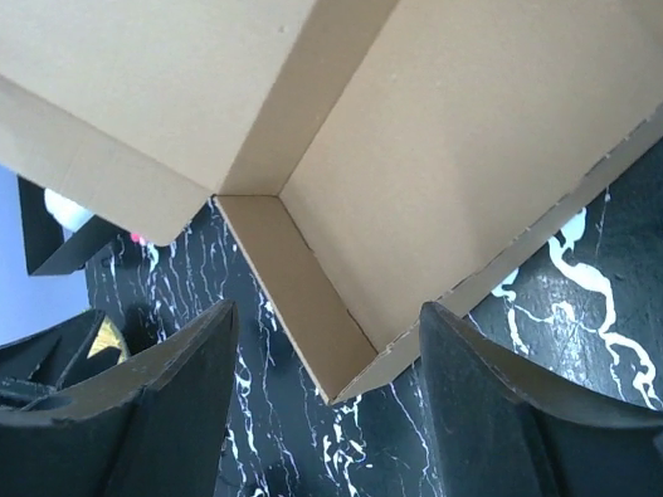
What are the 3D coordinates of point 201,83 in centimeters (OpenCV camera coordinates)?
(-8.6, -10.9, 32.6)

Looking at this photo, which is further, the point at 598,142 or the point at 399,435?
the point at 399,435

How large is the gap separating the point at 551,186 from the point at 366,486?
0.828 ft

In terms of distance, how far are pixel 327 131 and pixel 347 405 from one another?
0.208 meters

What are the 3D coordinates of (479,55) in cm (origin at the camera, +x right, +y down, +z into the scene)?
(8.5, -11.0, 27.9)

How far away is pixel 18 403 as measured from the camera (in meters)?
0.349

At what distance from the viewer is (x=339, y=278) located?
14.54 inches

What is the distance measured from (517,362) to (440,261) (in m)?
0.213

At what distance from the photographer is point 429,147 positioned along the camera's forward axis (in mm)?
306

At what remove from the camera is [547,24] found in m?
0.252

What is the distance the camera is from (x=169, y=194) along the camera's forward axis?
1.213 ft

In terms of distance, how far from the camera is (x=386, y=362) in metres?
0.287

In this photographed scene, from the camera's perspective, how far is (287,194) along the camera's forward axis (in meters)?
0.407

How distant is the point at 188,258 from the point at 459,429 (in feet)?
1.520

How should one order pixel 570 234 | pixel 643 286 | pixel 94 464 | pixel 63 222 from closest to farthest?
pixel 94 464 → pixel 643 286 → pixel 570 234 → pixel 63 222

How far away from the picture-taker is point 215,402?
0.393ft

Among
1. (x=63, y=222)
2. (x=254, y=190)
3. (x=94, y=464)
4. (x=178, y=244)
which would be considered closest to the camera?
(x=94, y=464)

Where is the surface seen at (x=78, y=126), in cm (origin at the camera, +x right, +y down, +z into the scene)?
(-18.1, -8.7, 35.1)

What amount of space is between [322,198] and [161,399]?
302mm

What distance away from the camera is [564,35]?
0.810ft

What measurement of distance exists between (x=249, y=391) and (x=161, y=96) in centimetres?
27.4

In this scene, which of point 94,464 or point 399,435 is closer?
point 94,464
